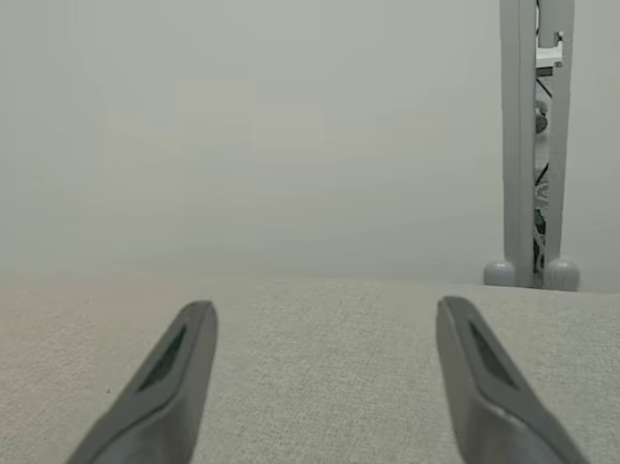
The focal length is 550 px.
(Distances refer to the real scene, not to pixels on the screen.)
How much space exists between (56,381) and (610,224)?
585 mm

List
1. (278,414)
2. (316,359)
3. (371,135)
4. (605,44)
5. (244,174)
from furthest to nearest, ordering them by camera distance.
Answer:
(244,174), (371,135), (605,44), (316,359), (278,414)

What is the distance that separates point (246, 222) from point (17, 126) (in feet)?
1.34

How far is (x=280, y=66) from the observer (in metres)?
0.67

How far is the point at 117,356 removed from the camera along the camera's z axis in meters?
0.38

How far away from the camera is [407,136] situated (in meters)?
0.65

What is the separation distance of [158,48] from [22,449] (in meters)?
0.55

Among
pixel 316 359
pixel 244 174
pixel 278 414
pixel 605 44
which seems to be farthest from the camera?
pixel 244 174

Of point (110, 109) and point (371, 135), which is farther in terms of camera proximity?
point (110, 109)

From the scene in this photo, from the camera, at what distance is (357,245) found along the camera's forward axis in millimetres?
738

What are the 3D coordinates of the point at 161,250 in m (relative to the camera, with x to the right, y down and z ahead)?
(-0.239, 0.031, 0.882)

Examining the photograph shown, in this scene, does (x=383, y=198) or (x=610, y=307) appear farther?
(x=383, y=198)

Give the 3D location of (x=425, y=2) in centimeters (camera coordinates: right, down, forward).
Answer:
(12.1, -23.9, 58.2)

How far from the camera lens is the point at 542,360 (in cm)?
30.7

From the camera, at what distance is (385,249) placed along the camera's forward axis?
0.73 m

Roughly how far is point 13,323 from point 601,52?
0.61m

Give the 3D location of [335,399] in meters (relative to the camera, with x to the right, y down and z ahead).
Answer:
(0.014, 0.094, 0.300)

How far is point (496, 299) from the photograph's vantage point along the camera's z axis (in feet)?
1.27

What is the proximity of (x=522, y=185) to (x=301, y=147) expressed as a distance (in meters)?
0.28

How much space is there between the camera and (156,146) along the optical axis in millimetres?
793

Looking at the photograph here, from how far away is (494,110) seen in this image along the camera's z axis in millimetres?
603

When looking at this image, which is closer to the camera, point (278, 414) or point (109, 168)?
point (278, 414)

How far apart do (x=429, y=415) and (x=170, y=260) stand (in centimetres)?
67.0
